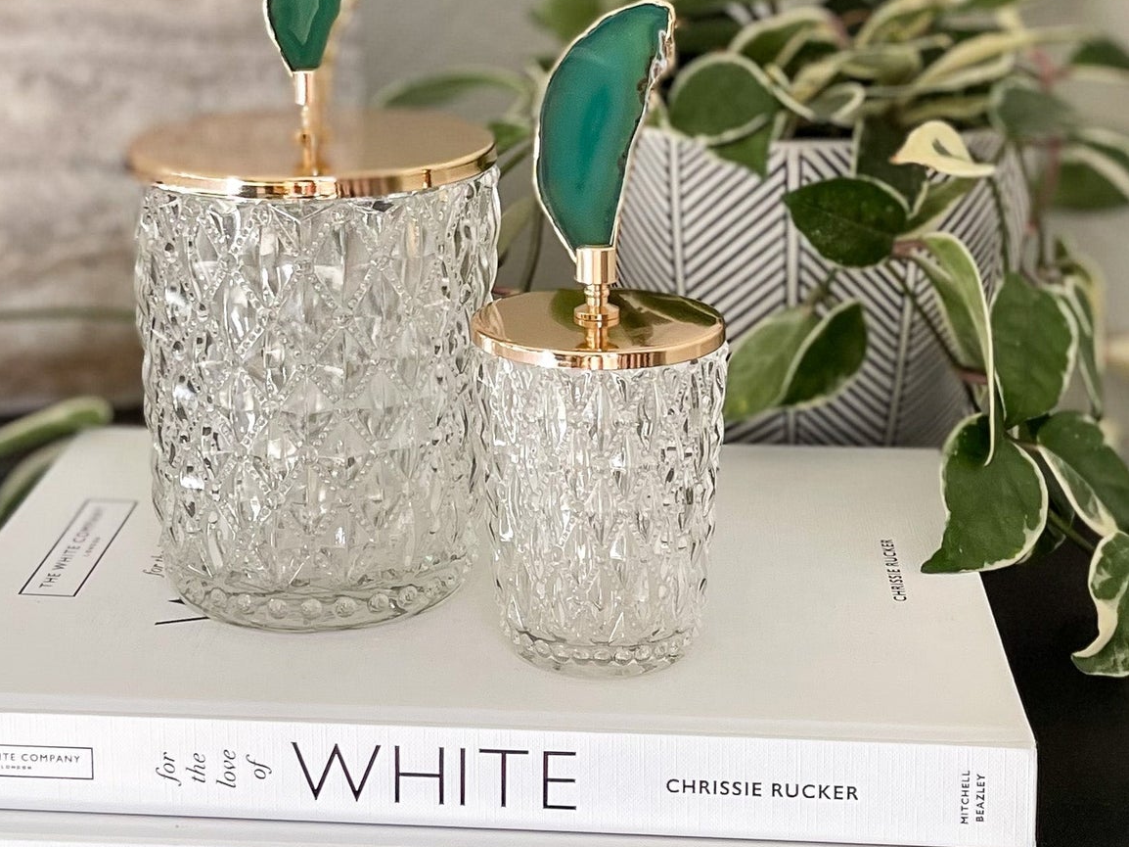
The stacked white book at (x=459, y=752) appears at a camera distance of 57 cm.
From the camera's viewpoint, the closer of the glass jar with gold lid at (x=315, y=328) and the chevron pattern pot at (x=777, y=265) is the glass jar with gold lid.
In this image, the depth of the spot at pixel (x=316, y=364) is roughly 61 cm.
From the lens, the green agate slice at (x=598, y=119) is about 57 cm away.
